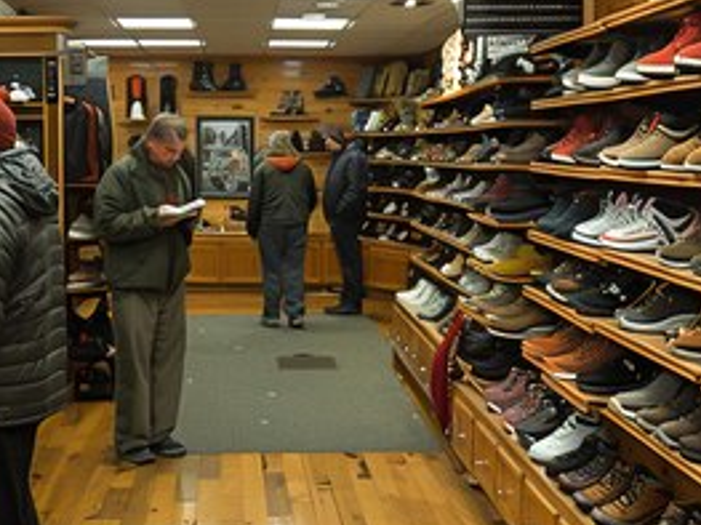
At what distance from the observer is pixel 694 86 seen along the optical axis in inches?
126

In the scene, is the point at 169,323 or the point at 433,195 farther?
the point at 433,195

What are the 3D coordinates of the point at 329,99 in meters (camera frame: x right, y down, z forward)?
(-0.26, -1.92, 12.96)

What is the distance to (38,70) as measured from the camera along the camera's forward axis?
20.4 feet

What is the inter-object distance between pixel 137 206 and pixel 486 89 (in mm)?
2229

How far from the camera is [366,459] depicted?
569 cm

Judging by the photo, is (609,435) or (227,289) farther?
(227,289)

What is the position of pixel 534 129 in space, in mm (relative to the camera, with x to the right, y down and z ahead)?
(897, -653, 5455)

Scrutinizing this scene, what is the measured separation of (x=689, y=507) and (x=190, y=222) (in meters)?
2.79

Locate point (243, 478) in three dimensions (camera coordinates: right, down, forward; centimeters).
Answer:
(-52, 105, 525)

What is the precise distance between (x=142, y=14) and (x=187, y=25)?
88 cm

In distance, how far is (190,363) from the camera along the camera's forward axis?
7.93 meters

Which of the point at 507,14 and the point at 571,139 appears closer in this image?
the point at 571,139

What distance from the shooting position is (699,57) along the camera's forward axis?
119 inches

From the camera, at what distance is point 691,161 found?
306 cm

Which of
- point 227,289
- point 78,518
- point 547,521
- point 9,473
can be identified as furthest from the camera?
point 227,289

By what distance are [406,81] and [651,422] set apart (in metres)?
9.17

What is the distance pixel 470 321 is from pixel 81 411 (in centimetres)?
247

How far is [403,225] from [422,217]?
1484 millimetres

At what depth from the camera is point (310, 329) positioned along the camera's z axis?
380 inches

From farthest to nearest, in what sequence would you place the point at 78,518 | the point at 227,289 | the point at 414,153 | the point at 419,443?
the point at 227,289
the point at 414,153
the point at 419,443
the point at 78,518

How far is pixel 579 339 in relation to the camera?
426 centimetres

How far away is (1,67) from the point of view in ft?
20.5
